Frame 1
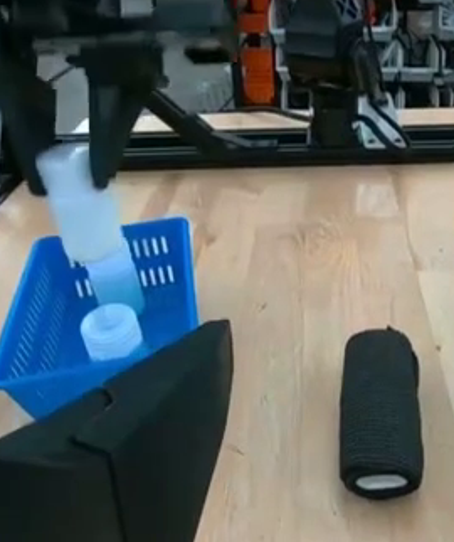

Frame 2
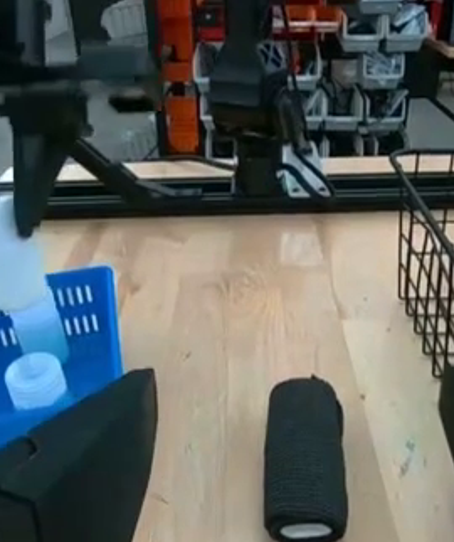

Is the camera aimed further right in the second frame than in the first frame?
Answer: yes
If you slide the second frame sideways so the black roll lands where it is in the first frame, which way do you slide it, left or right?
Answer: right
